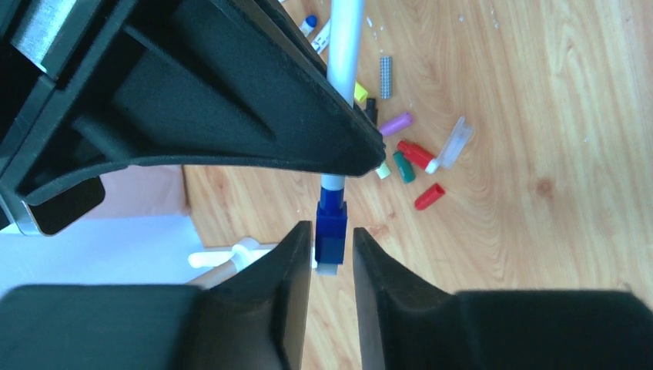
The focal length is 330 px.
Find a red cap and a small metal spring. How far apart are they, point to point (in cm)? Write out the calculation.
Red cap: at (433, 193), depth ≈ 30.2 cm
Small metal spring: at (386, 59), depth ≈ 28.3 cm
Gap across the image ≈ 12.3 cm
Depth gap = 30.2 − 28.3 = 1.9 cm
Total distance = √(gap across the image² + depth gap²) = √(12.3² + 1.9²) = 12.4 cm
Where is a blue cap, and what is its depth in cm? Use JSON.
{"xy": [311, 19], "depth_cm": 31.2}
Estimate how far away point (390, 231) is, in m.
0.359
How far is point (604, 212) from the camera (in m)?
0.236
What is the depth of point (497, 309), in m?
0.039
